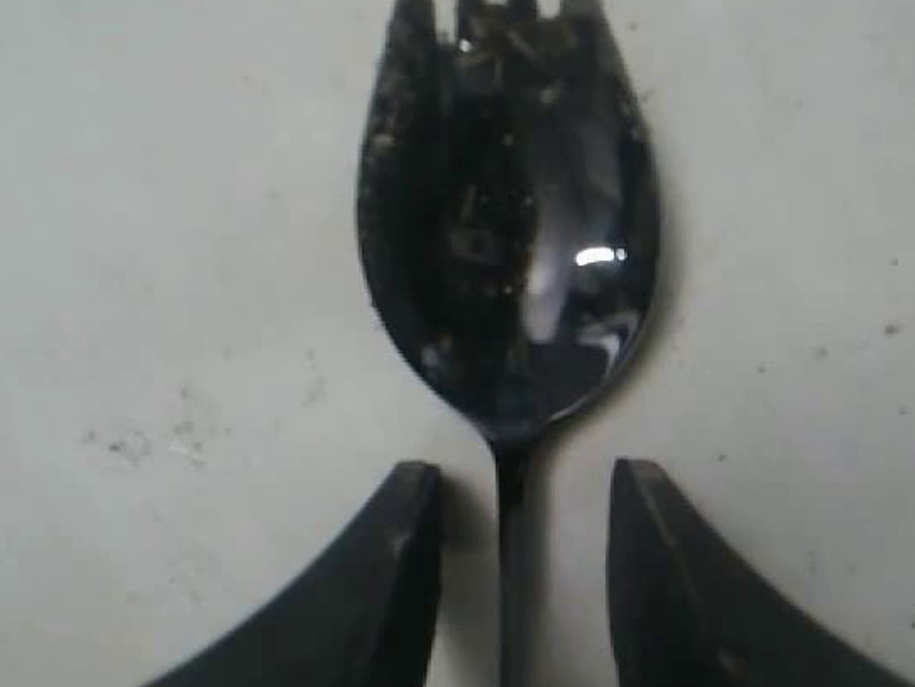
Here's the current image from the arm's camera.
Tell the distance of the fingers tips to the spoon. 45 millimeters
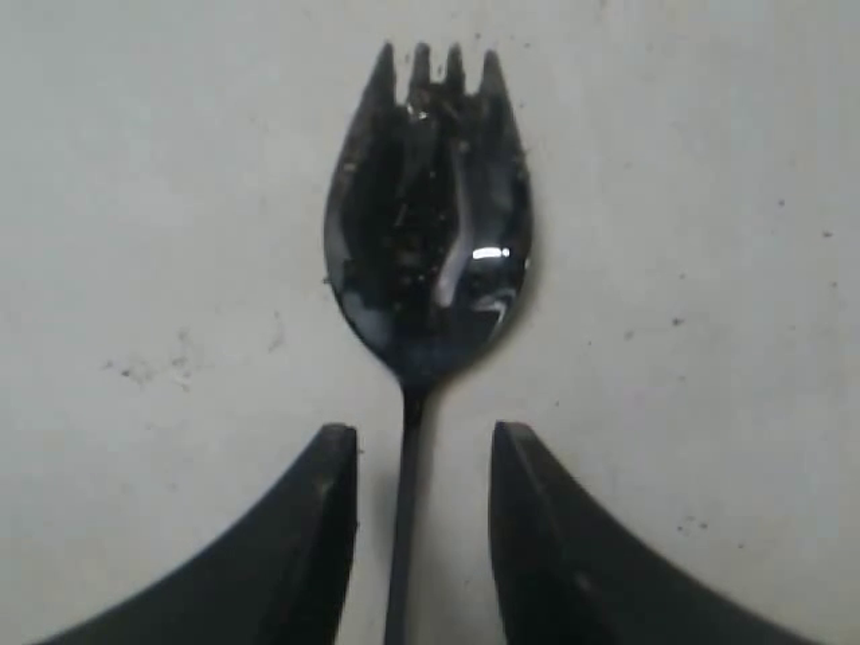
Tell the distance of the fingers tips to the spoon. 48 millimeters
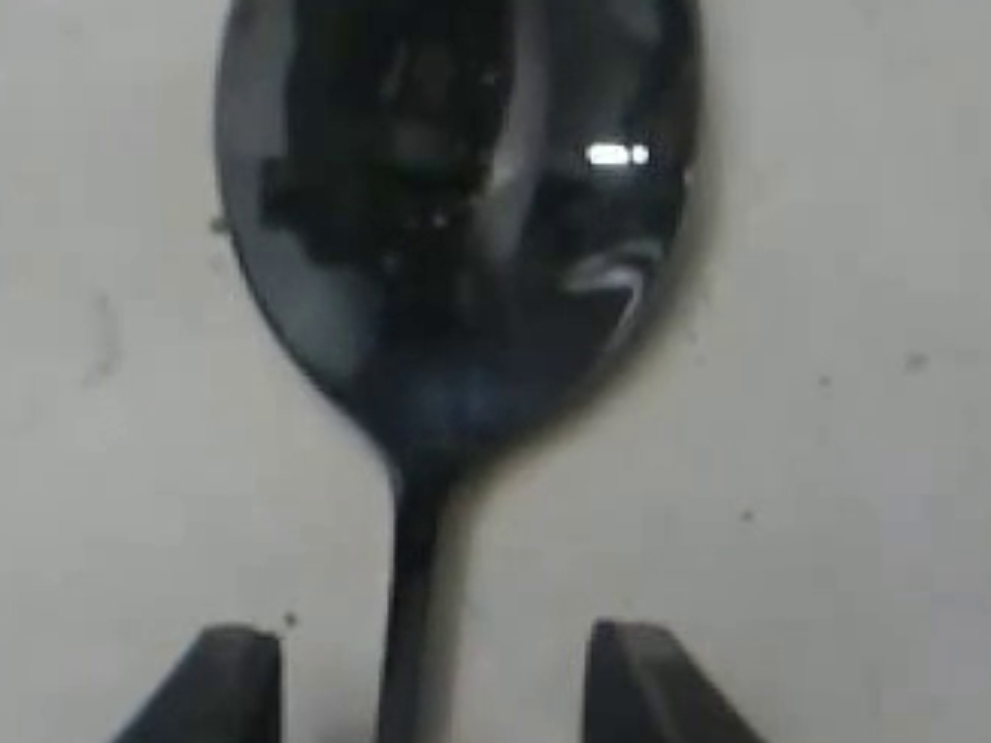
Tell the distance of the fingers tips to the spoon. 53 millimeters
